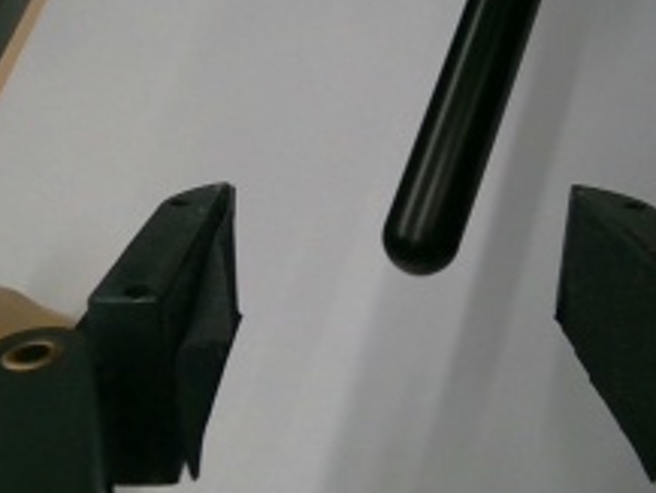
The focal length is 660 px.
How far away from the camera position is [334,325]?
19.7 cm

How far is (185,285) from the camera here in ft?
0.252

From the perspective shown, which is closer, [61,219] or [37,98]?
[61,219]

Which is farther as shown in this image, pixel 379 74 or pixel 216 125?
pixel 216 125

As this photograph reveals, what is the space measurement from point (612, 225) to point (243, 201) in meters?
0.173

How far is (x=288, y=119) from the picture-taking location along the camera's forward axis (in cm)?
24.5

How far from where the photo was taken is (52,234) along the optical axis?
1.040 ft

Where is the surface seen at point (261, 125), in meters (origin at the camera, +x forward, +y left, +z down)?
(0.253, 0.026, -0.047)

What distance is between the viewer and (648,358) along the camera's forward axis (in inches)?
3.03

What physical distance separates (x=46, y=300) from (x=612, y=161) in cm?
24.2

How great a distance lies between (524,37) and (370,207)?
0.102 meters

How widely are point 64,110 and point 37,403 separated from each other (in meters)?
0.340

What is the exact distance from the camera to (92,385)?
64mm

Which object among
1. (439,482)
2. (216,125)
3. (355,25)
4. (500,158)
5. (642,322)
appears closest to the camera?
(642,322)

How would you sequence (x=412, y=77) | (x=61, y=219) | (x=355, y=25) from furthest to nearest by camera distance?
(x=61, y=219) > (x=355, y=25) > (x=412, y=77)

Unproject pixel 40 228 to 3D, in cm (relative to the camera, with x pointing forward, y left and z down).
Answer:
(32.7, 14.2, -0.9)

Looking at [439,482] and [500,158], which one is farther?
[500,158]

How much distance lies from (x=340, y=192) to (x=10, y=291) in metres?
0.123

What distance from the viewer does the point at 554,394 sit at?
5.97 inches

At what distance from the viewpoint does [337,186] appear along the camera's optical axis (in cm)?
21.7

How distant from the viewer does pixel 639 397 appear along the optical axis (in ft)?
0.261

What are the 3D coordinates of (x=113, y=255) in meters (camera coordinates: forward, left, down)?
(0.280, 0.091, 0.003)
